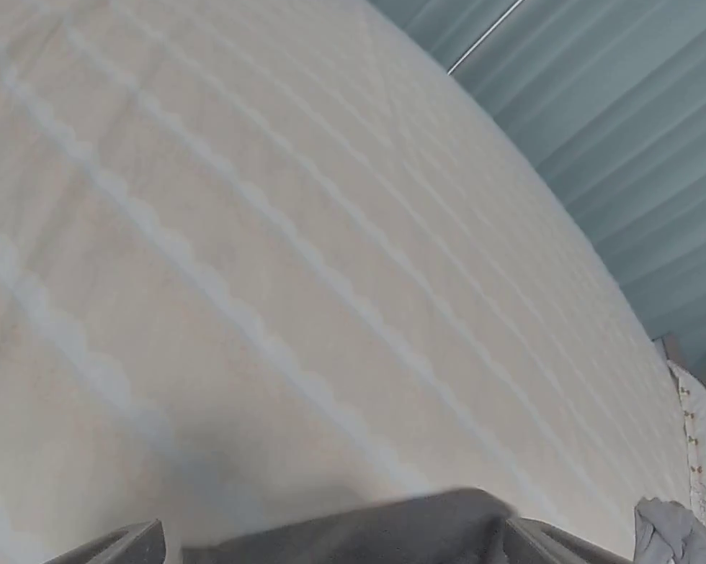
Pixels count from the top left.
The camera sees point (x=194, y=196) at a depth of 227 millimeters.
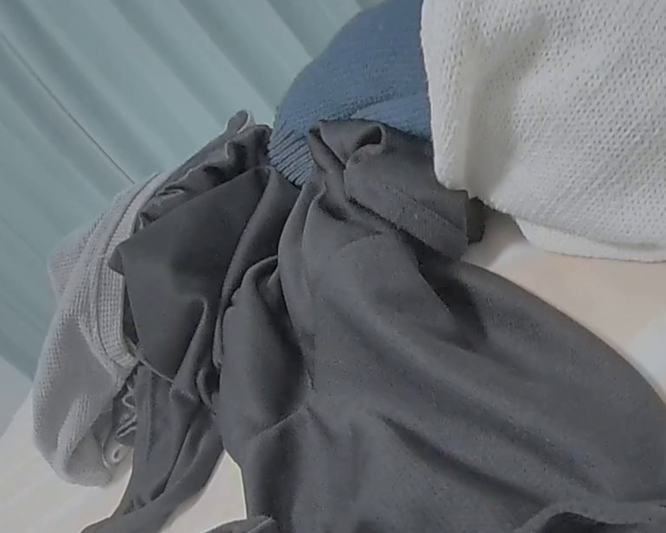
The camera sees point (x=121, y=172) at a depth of 1632 millimeters.
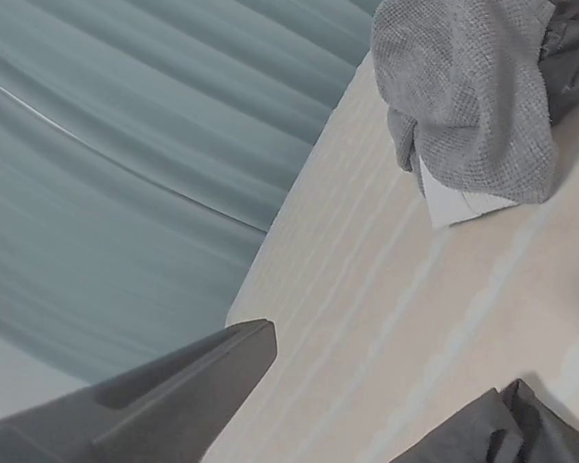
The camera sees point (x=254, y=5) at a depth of 1189 millimeters.
